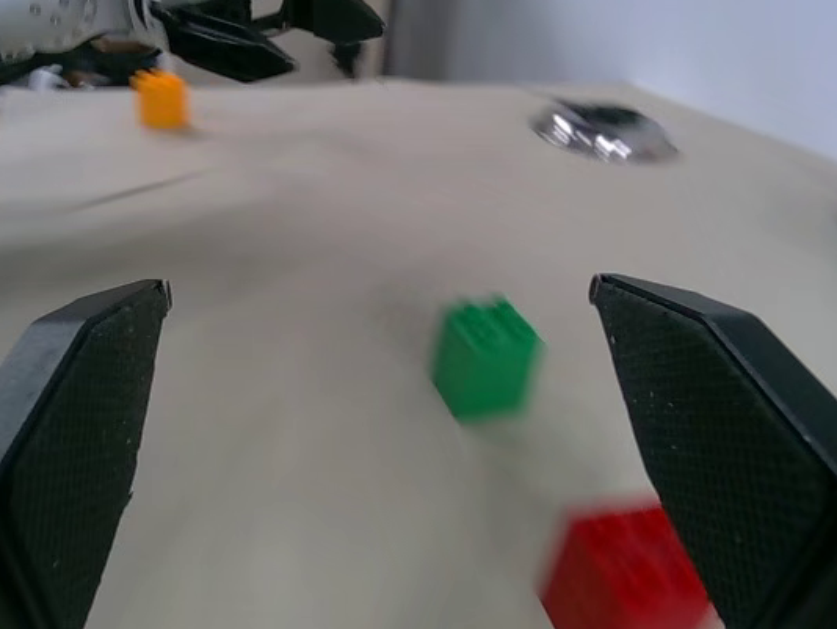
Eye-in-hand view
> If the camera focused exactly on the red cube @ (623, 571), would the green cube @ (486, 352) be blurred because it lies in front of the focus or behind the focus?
behind the focus
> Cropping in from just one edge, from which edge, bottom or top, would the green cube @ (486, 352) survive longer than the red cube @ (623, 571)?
bottom
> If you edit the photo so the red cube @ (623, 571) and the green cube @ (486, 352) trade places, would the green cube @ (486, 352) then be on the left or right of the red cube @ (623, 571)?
right
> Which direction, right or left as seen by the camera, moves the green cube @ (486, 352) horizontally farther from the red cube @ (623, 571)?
left
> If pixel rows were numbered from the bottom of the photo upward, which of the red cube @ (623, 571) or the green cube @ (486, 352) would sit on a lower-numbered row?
the red cube
